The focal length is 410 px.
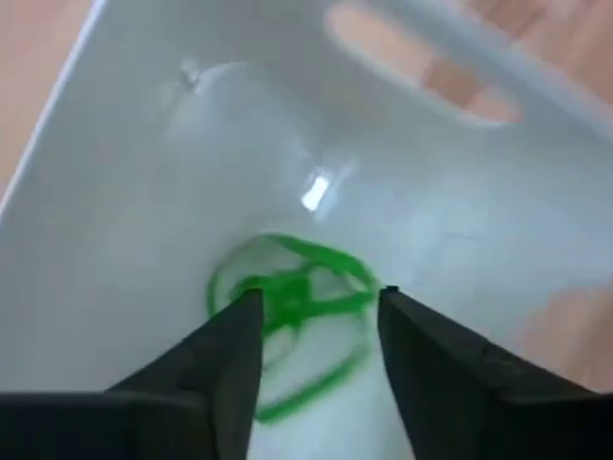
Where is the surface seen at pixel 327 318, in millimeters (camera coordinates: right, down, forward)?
(9, 37, 173)

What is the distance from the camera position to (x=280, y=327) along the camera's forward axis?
0.552 feet

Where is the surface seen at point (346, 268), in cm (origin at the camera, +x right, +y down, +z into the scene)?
(1.6, 1.6, 17.3)

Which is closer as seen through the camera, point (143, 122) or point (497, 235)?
point (143, 122)

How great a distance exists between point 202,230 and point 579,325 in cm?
18.0

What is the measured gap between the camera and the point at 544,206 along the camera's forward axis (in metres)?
0.19

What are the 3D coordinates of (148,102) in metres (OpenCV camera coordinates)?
(-0.061, -0.049, 0.157)

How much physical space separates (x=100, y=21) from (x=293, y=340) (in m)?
0.14

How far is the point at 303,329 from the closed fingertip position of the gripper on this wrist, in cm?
6.5

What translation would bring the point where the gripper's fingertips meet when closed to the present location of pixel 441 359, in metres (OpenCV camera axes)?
(0.019, 0.002, -0.038)

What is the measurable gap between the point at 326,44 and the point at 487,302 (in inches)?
5.21

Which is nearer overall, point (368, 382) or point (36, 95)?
point (36, 95)

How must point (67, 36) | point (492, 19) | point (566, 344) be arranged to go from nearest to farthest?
point (67, 36), point (492, 19), point (566, 344)

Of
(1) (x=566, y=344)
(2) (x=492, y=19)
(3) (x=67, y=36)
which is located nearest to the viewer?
(3) (x=67, y=36)

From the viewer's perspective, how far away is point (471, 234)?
186 millimetres

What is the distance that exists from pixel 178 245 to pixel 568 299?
7.07 inches

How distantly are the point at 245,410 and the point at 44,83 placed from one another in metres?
0.14

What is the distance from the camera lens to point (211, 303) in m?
0.17

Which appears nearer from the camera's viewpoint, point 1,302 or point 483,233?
point 1,302

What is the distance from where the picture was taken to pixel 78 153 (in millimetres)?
154

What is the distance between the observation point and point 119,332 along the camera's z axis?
163 millimetres

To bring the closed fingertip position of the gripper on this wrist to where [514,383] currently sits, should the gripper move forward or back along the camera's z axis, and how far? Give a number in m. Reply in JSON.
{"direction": "back", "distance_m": 0.049}

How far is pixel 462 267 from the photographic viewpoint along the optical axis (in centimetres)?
18.7

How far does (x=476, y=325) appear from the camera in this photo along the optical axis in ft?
0.63

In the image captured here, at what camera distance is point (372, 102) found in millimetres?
172

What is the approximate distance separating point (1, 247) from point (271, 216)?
10.5cm

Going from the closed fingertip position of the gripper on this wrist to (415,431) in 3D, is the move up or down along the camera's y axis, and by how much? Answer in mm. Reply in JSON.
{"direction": "down", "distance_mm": 20}
